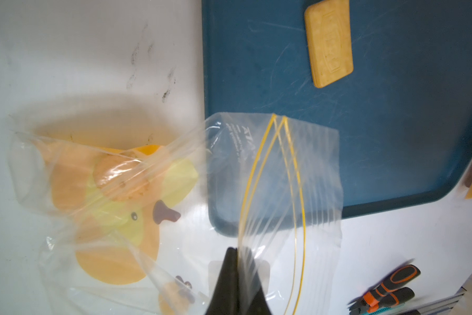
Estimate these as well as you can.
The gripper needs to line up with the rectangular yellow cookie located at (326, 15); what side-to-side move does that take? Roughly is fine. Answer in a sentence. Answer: The lateral offset of the rectangular yellow cookie located at (326, 15) from the gripper fingertips is 7 centimetres to the right.
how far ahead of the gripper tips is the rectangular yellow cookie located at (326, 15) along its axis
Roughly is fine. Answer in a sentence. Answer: The forward distance from the fingertips along the gripper's axis to the rectangular yellow cookie located at (326, 15) is 10 centimetres.
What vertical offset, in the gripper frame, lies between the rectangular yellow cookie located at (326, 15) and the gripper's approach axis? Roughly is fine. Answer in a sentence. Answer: Measured in the wrist cam image, the rectangular yellow cookie located at (326, 15)'s vertical distance from the end effector's aim line is 12 centimetres up.
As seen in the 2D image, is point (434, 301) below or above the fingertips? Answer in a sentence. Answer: In the 2D image, point (434, 301) is below the fingertips.
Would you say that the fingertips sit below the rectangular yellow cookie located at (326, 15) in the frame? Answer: Yes.
